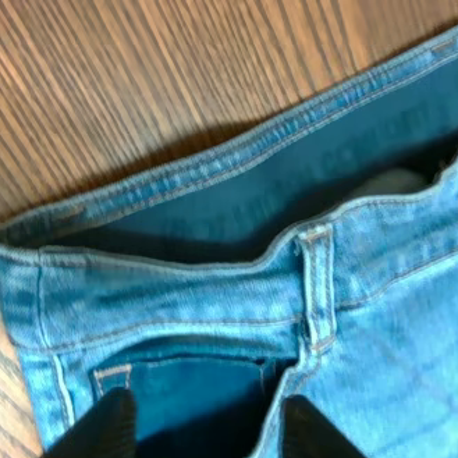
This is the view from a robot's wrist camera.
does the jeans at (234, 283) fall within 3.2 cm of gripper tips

No

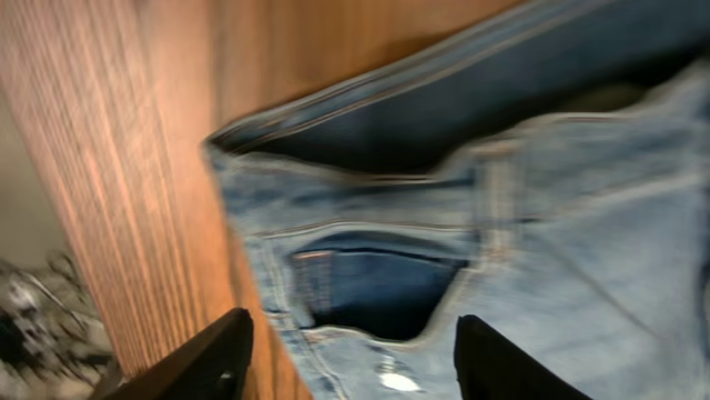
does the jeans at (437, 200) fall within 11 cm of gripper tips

Yes

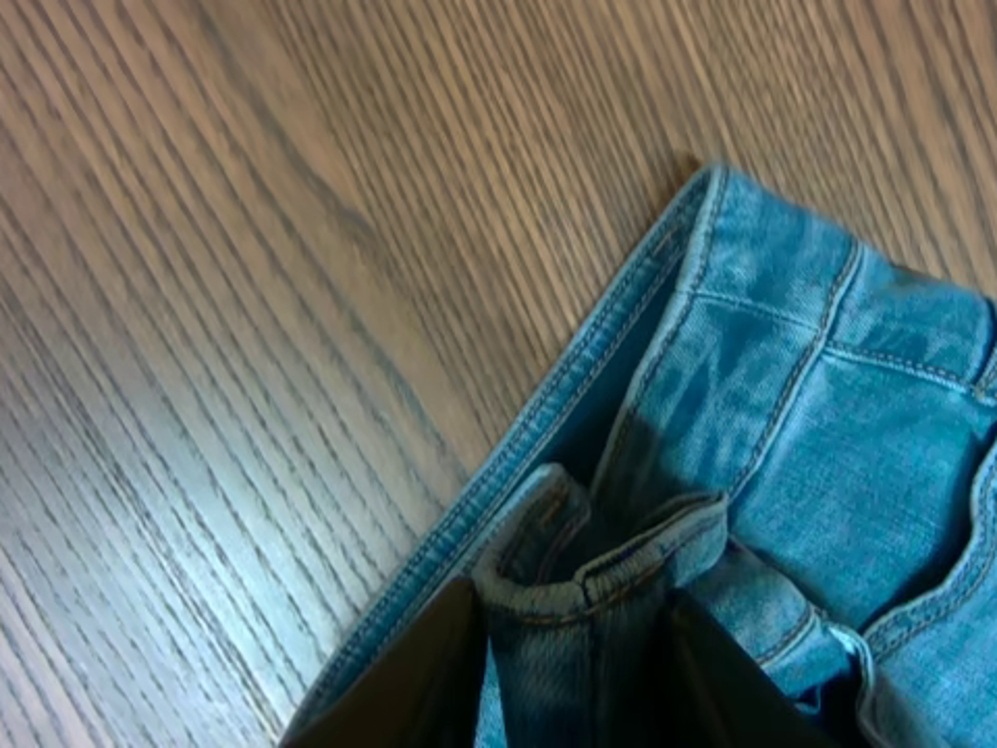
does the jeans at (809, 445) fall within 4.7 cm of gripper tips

No

